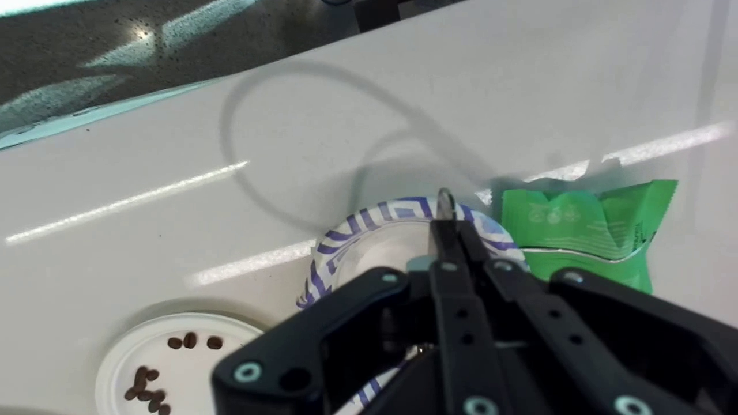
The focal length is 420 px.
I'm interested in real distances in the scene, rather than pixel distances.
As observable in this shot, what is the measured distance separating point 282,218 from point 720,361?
228 millimetres

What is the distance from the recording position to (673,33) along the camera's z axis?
0.793ft

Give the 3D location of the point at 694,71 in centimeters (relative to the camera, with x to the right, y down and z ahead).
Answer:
(18.9, -8.1, 24.8)

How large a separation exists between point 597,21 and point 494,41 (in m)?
0.058

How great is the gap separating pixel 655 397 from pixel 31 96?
54.74 inches

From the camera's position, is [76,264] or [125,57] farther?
[125,57]

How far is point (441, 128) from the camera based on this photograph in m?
0.256

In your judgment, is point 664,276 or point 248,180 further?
point 664,276

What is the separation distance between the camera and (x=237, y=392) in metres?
0.081

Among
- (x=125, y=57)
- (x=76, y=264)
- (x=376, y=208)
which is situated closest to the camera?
(x=376, y=208)

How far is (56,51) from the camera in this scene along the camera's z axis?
104.0 centimetres

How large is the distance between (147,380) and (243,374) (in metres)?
0.275

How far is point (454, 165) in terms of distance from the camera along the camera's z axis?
26.4 centimetres

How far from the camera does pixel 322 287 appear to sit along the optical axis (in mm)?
258

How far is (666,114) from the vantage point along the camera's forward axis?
0.256 m

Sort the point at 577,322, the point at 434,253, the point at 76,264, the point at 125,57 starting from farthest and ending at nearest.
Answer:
the point at 125,57
the point at 76,264
the point at 434,253
the point at 577,322

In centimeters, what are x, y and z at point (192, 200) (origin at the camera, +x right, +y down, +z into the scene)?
(-11.4, -0.5, 26.9)

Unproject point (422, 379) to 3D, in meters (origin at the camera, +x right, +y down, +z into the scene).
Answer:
(0.010, 0.034, 0.085)

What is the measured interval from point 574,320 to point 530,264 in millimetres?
185

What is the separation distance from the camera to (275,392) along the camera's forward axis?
0.277 ft

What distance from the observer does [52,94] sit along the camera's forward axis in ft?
3.514

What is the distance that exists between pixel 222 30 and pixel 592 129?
983mm

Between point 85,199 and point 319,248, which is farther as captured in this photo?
point 85,199
